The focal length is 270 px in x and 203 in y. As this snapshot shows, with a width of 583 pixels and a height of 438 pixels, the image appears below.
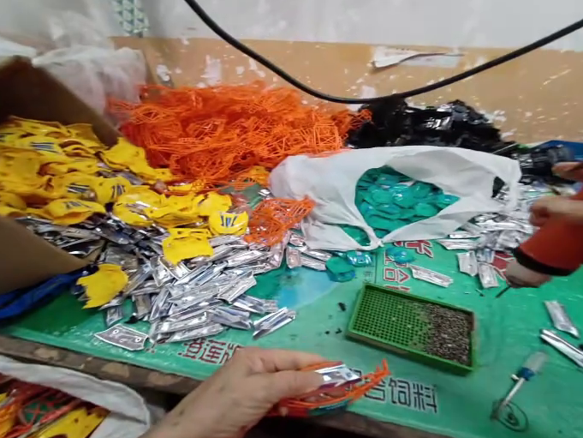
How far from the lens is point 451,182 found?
1.721ft

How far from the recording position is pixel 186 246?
0.418 metres

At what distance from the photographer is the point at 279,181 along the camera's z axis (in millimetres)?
551

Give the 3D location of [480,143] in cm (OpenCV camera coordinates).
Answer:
(43.4, -23.0, 60.4)

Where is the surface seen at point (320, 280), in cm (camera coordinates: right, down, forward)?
(4.4, 12.3, 40.9)

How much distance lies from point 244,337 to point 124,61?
29.11 inches

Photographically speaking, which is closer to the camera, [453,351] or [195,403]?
[195,403]

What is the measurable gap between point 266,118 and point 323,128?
0.545 feet

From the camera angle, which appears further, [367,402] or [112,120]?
[112,120]

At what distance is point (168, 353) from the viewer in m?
0.322

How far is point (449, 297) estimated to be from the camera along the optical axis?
0.381 metres

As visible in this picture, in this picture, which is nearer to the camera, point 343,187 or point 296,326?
point 296,326

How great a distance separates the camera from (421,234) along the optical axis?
1.552 ft

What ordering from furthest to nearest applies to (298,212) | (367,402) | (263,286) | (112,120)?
(112,120)
(298,212)
(263,286)
(367,402)

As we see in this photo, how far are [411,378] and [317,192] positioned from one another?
361mm

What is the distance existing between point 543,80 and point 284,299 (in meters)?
0.913

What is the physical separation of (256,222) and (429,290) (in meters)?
0.315

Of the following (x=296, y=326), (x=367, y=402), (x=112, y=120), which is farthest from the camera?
(x=112, y=120)

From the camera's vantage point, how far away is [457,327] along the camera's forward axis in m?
0.319

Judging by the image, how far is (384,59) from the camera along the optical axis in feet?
2.241

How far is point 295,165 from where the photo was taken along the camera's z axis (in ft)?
1.790

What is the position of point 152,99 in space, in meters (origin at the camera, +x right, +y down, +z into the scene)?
(-0.341, -0.392, 0.678)

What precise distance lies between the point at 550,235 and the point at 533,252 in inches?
0.88
